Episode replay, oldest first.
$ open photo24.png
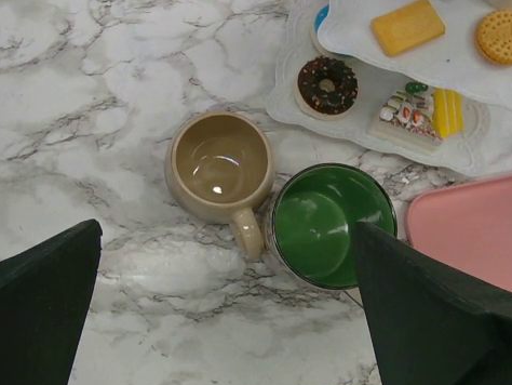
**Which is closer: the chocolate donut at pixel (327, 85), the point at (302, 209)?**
The point at (302, 209)

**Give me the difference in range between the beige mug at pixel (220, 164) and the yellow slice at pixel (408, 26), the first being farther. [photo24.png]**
8.2 centimetres

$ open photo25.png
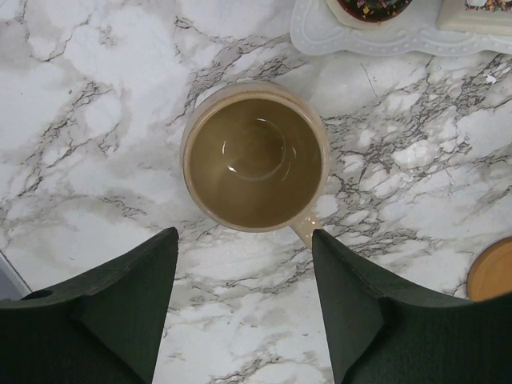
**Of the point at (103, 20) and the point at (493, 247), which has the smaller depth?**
The point at (103, 20)

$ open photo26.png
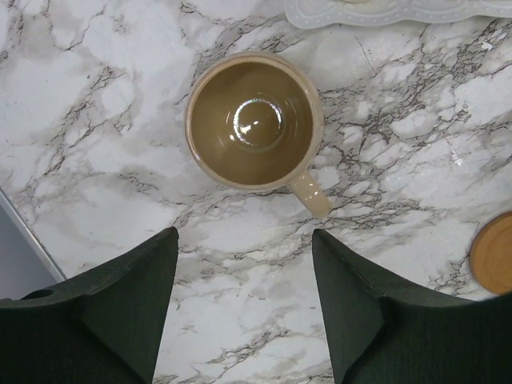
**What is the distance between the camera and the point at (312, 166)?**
29.5 centimetres

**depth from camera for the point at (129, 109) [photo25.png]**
26.2 centimetres

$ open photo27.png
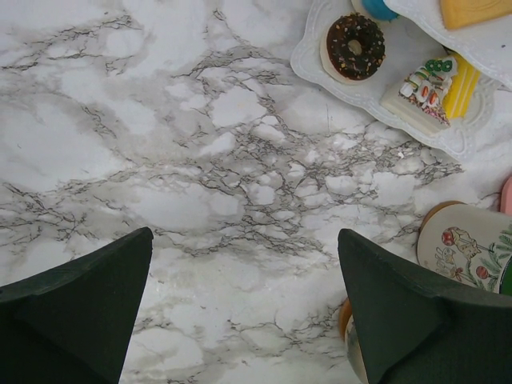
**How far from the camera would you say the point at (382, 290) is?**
9.8 centimetres

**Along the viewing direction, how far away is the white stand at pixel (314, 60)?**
33.1 centimetres

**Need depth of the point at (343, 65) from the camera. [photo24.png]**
45.2 centimetres

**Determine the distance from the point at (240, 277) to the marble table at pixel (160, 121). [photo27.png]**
18.8 centimetres

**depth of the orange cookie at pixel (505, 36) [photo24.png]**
35.3 centimetres

